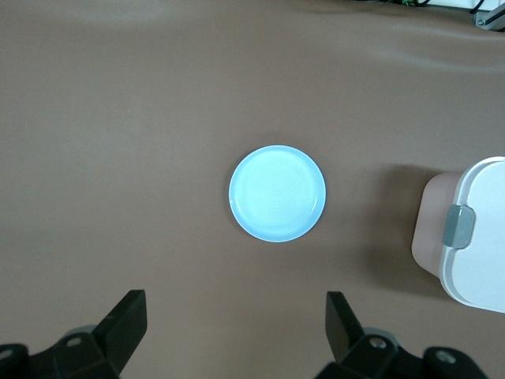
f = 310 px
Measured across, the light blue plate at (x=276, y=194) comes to 0.19 metres.
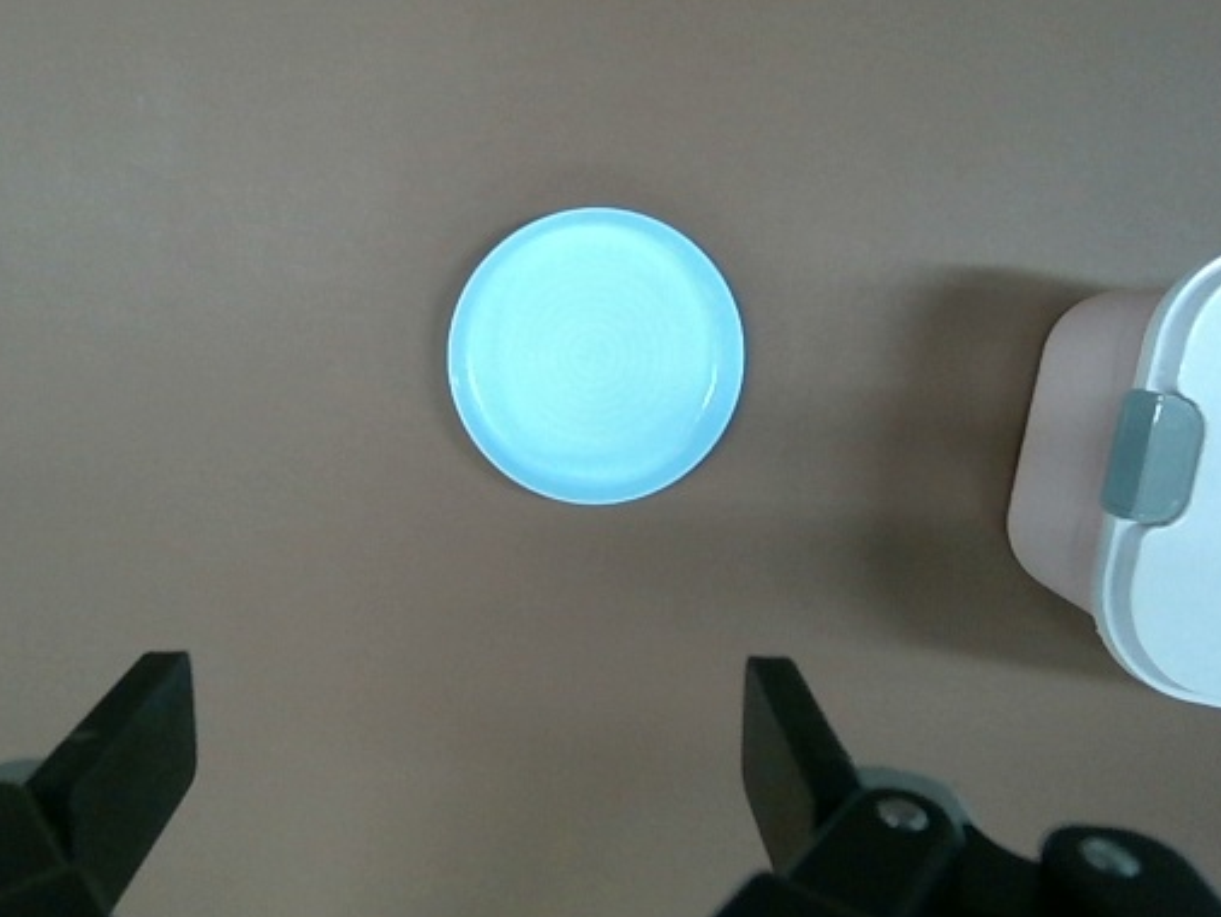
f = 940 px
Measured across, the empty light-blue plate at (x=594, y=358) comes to 0.19 metres.
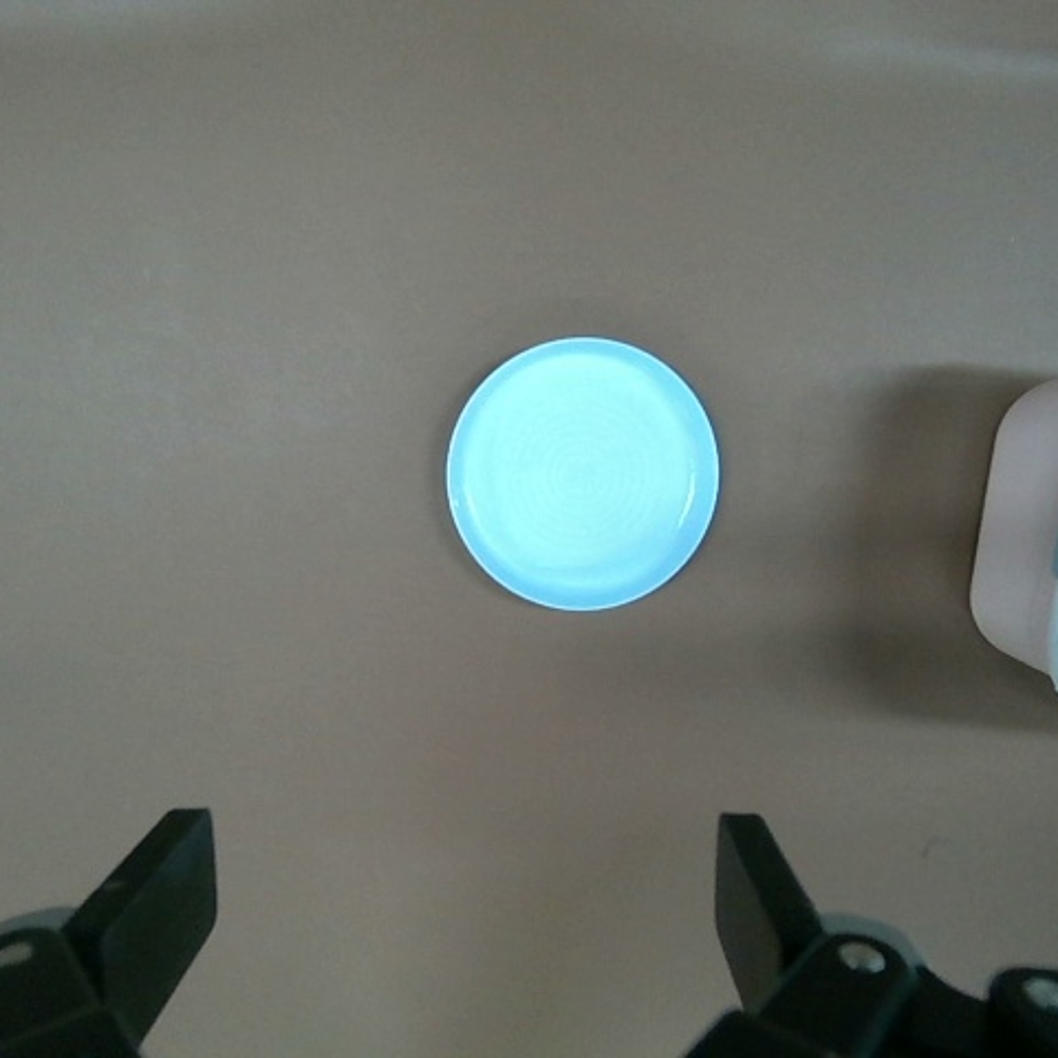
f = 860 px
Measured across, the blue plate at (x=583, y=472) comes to 0.19 metres.
